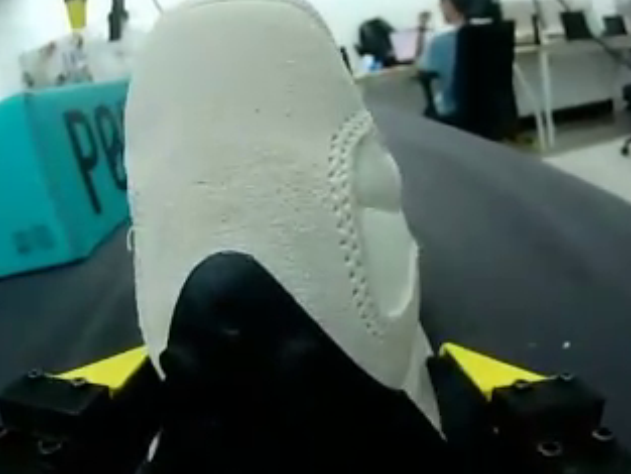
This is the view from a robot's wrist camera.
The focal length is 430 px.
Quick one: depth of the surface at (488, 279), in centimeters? 18.6
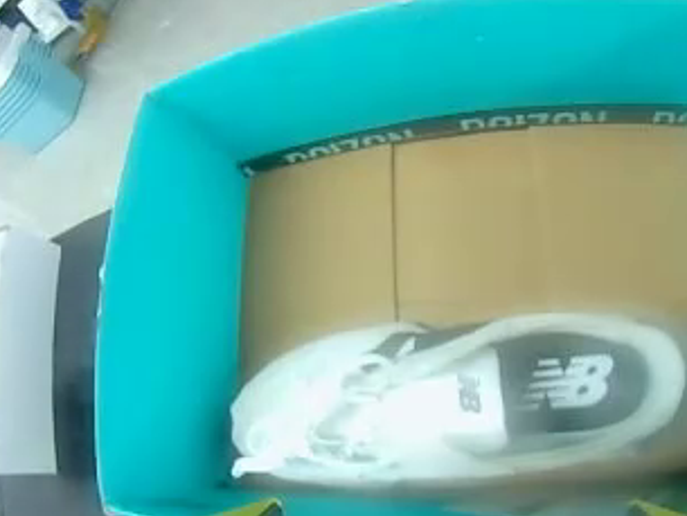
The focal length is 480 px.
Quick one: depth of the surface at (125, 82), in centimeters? 215.6
